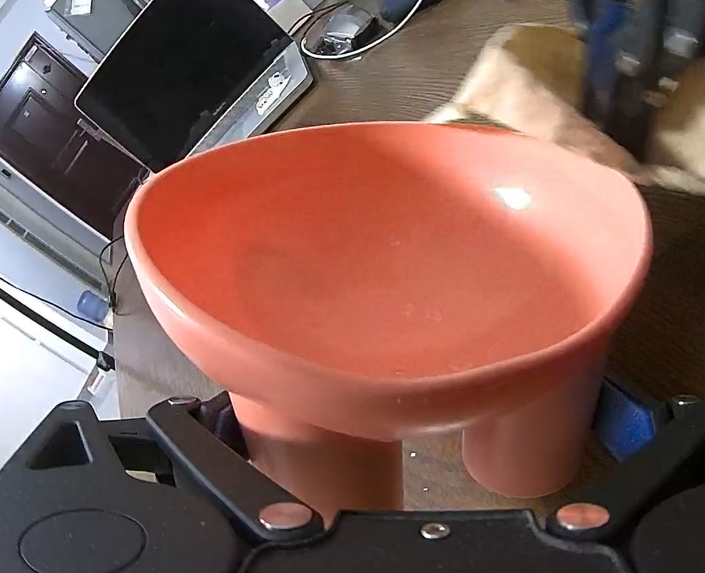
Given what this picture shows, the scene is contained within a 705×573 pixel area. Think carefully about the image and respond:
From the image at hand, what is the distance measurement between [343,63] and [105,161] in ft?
10.418

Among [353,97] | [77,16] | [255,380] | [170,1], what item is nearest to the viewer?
[255,380]

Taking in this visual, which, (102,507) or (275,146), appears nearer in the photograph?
(102,507)

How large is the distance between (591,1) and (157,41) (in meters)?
0.702

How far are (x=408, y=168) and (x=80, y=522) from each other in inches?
5.72

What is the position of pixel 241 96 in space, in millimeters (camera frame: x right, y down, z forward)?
(-176, -283, 722)

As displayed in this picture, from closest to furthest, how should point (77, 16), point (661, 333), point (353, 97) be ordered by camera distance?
point (661, 333), point (353, 97), point (77, 16)

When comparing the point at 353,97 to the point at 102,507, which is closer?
the point at 102,507

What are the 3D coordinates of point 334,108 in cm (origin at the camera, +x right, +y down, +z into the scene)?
(-2.0, -16.7, 45.9)

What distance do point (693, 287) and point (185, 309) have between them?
0.155 m

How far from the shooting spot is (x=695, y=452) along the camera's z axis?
7.0 cm

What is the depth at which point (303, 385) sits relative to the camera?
79 millimetres

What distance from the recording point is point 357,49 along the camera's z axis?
0.509 m

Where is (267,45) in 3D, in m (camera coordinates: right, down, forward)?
(-0.140, -0.359, 0.702)

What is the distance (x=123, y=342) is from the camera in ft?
1.906

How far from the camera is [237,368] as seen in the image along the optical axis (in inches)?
3.34

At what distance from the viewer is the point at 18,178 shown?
2.916 m

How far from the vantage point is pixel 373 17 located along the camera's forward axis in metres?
0.499

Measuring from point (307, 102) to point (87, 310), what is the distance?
3.040m

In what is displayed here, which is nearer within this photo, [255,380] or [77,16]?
[255,380]

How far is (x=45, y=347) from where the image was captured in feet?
8.951

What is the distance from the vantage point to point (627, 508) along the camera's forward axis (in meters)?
0.059

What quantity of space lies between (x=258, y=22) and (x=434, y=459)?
0.694m
